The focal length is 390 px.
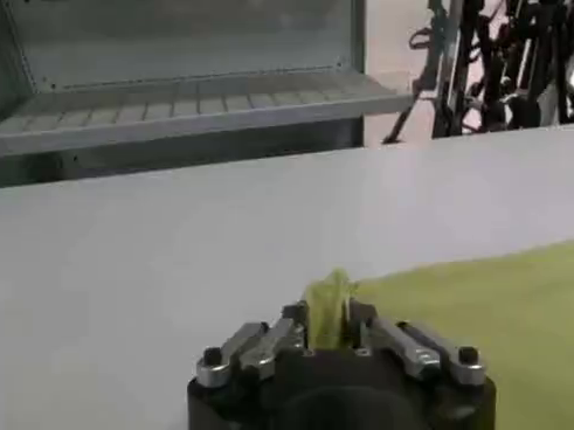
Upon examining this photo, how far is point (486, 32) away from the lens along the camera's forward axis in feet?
3.131

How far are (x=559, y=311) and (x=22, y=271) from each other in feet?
1.139

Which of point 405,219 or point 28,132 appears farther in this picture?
point 28,132

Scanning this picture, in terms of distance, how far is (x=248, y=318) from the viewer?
22.4cm

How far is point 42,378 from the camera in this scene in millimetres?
197

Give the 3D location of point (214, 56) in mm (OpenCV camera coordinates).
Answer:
(-201, -443, 1092)

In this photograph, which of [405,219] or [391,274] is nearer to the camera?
[391,274]

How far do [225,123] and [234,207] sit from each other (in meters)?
0.525

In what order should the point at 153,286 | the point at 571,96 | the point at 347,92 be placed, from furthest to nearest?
the point at 571,96
the point at 347,92
the point at 153,286

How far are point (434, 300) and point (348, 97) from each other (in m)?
0.746

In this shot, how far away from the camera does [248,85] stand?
1001 millimetres

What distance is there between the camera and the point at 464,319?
21.2 centimetres

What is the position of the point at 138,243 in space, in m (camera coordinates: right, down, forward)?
(-0.113, 0.022, 0.299)

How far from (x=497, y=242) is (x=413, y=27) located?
43.72 inches

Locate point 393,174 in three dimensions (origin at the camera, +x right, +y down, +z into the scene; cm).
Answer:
(10.8, -4.1, 38.5)

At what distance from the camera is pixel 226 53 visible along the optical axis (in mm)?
1095

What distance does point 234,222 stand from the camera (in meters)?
0.318

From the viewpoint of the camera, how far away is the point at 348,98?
0.886 meters

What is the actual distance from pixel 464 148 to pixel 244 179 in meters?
0.254

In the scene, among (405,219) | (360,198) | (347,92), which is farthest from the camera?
(347,92)

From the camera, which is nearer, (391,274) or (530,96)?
(391,274)

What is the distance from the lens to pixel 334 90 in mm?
952

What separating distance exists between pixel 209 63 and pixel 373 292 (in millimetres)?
1018
